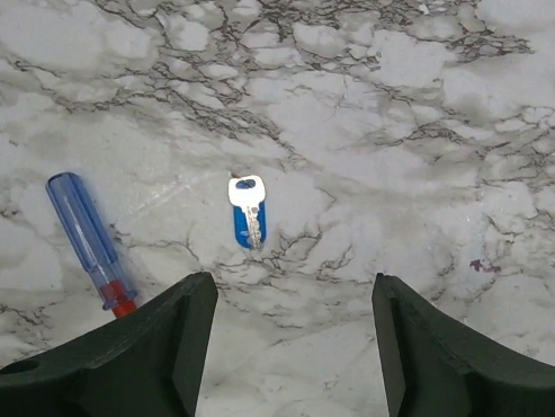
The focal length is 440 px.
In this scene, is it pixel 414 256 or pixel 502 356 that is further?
pixel 414 256

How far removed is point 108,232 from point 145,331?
241 millimetres

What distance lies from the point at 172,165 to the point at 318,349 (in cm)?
16.8

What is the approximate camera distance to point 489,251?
12.64 inches

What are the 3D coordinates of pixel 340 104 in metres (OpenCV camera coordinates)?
(0.046, -0.076, 0.324)

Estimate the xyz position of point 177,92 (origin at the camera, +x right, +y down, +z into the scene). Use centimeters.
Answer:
(-7.0, -8.2, 32.3)

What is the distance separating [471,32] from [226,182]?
21.6cm

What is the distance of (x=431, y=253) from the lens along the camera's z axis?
32.0cm

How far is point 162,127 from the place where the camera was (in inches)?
12.65

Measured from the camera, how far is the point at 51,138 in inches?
12.59

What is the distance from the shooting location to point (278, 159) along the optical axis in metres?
0.322

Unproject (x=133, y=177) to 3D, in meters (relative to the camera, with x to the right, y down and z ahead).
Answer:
(-0.101, -0.021, 0.319)

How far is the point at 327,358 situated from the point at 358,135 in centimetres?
16.5

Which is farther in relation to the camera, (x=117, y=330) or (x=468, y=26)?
(x=468, y=26)

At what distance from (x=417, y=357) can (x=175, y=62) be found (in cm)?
28.8

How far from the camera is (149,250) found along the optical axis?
1.041 feet

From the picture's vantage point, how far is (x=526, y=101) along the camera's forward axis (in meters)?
0.326

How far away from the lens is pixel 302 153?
1.056 ft

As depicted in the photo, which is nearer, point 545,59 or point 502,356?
point 502,356

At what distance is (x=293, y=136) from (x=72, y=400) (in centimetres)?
27.3

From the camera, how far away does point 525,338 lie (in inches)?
12.54
